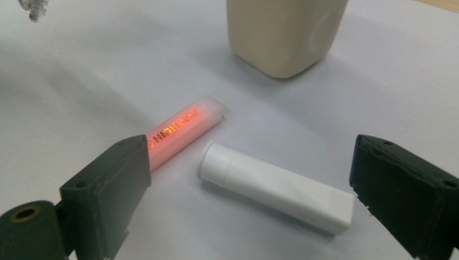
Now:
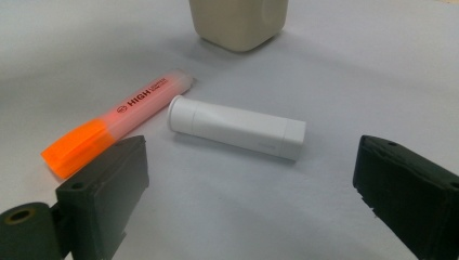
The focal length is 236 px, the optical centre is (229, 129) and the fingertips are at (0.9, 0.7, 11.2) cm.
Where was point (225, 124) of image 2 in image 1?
[262, 185]
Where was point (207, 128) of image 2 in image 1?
[240, 186]
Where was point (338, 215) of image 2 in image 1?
out of view
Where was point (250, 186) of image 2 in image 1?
out of view
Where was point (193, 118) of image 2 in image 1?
[226, 173]
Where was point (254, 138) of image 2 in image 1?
[292, 207]
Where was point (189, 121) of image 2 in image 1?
[222, 176]
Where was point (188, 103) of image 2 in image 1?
[223, 153]
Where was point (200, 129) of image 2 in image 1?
[233, 185]
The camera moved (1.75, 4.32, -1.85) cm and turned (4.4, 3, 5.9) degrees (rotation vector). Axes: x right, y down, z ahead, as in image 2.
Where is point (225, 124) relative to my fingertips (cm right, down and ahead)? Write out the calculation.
Match in image 1: (262, 185)
Lens distortion: small
With the camera's turn undone = (262, 185) rotated by (-4.4, -3, -5.9) degrees = (257, 201)
Disparity in y = 201 − 124 = 77 px
Pixels from centre = 201 − 129 = 72 px
Depth = (focal length × move down − pixels from centre × move ahead) ÷ disparity = (236 × 4.32 − 72 × (-1.85)) ÷ 77 = (1019.52 − (-133.2)) ÷ 77 = 1152.72 ÷ 77 = 15.0 cm
Right of the camera = (x − centre x) × depth ÷ focal length = (225 − 229) × 15.0 ÷ 236 = -0.3 cm
Down from the camera = (y − centre y) × depth ÷ focal length = (124 − 129) × 15.0 ÷ 236 = -0.3 cm
From the fingertips = (right, down, depth) − fingertips = (-0.3, -0.3, 15.0) − (0.9, 0.7, 11.2) = (-1.2, -1.0, 3.8) cm
Would the fingertips close on that exact spot? no
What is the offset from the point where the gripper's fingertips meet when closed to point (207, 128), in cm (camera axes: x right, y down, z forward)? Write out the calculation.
Match in image 1: (240, 186)
Lens distortion: small
With the camera's turn undone = (240, 186) rotated by (-4.4, -3, -5.9) degrees = (235, 205)
Disparity in y = 205 − 128 = 77 px
Pixels from centre = 205 − 129 = 76 px
Depth = (focal length × move down − pixels from centre × move ahead) ÷ disparity = (236 × 4.32 − 76 × (-1.85)) ÷ 77 = (1019.52 − (-140.6)) ÷ 77 = 1160.12 ÷ 77 = 15.1 cm
Right of the camera = (x − centre x) × depth ÷ focal length = (207 − 229) × 15.1 ÷ 236 = -1.4 cm
Down from the camera = (y − centre y) × depth ÷ focal length = (128 − 129) × 15.1 ÷ 236 = -0.1 cm
From the fingertips = (right, down, depth) − fingertips = (-1.4, -0.1, 15.1) − (0.9, 0.7, 11.2) = (-2.3, -0.8, 3.9) cm
Would the fingertips close on that exact spot? no
